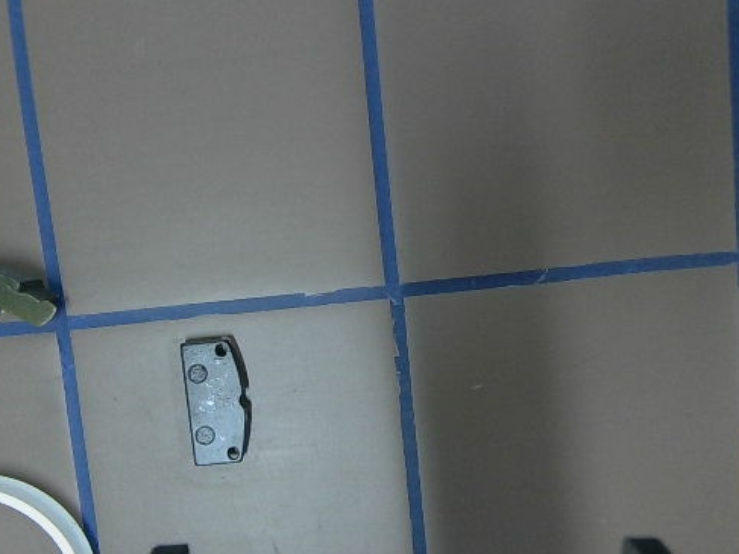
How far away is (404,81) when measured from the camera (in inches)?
19.03

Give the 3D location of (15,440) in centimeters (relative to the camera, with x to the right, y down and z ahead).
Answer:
(-25.7, 11.9, 50.0)

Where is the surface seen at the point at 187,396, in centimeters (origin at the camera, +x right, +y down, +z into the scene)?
(-12.8, 8.4, 48.8)

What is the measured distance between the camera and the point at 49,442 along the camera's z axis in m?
0.50

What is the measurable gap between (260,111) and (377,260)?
0.13 meters

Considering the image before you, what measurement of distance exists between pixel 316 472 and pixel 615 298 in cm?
24.4

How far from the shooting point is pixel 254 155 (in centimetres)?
48.6

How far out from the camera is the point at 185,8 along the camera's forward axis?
47.9 centimetres

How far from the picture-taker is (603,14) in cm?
48.1

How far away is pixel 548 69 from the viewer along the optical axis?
19.03 inches

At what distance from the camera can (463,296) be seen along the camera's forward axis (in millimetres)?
494

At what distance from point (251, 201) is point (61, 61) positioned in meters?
0.16

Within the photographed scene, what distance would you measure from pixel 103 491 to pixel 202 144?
0.853ft

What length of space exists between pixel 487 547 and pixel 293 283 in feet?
0.78

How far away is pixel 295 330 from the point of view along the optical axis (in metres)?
0.49

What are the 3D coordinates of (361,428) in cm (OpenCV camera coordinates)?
(-0.5, 10.9, 50.1)

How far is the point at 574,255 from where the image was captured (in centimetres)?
49.3

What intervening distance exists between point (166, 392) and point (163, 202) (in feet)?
0.44
